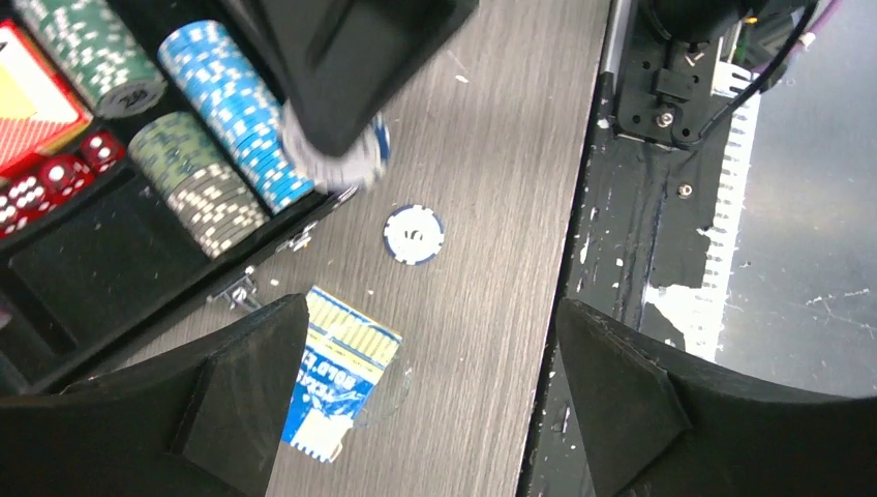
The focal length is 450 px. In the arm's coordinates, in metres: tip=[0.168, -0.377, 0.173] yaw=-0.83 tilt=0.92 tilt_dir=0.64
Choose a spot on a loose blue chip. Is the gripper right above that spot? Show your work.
Loose blue chip: pixel (414, 234)
Spot straight below the gripper: (402, 286)
Offset right in the image ≈ 0.008 m
Offset up in the image ≈ 0.034 m
Image right, in the arm's axes = (cos(yaw), sin(yaw)) = (cos(-0.83), sin(-0.83)) = (0.675, -0.738)
Image up, in the arm's axes = (-sin(yaw), cos(yaw)) = (0.738, 0.675)
Move = offset right × image right + offset up × image up = 0.008 × (0.675, -0.738) + 0.034 × (0.738, 0.675) = (0.030, 0.017) m
New position = tip + move = (0.168, -0.377) + (0.030, 0.017) = (0.198, -0.360) m
Length of the move = √(0.030² + 0.017²) = 0.034 m
Lined up (within 0.02 m)? 0.034 ≥ 0.02, so no
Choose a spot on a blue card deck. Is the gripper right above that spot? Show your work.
Blue card deck: pixel (345, 362)
Spot straight below the gripper: (402, 286)
Offset right in the image ≈ -0.035 m
Offset up in the image ≈ -0.046 m
Image right, in the arm's axes = (cos(yaw), sin(yaw)) = (cos(-0.83), sin(-0.83)) = (0.675, -0.738)
Image up, in the arm's axes = (-sin(yaw), cos(yaw)) = (0.738, 0.675)
Move = offset right × image right + offset up × image up = -0.035 × (0.675, -0.738) + (-0.046) × (0.738, 0.675) = (-0.058, -0.005) m
New position = tip + move = (0.168, -0.377) + (-0.058, -0.005) = (0.110, -0.382) m
Length of the move = √((-0.058)² + (-0.005)²) = 0.058 m
Lined up (within 0.02 m)? 0.058 ≥ 0.02, so no
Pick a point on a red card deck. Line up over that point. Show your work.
Red card deck: pixel (25, 104)
Spot straight below the gripper: (402, 286)
Offset right in the image ≈ -0.208 m
Offset up in the image ≈ 0.102 m
Image right, in the arm's axes = (cos(yaw), sin(yaw)) = (cos(-0.83), sin(-0.83)) = (0.675, -0.738)
Image up, in the arm's axes = (-sin(yaw), cos(yaw)) = (0.738, 0.675)
Move = offset right × image right + offset up × image up = -0.208 × (0.675, -0.738) + 0.102 × (0.738, 0.675) = (-0.065, 0.222) m
New position = tip + move = (0.168, -0.377) + (-0.065, 0.222) = (0.103, -0.155) m
Length of the move = √((-0.065)² + 0.222²) = 0.231 m
Lined up already (within 0.02 m)? 0.231 ≥ 0.02, so no
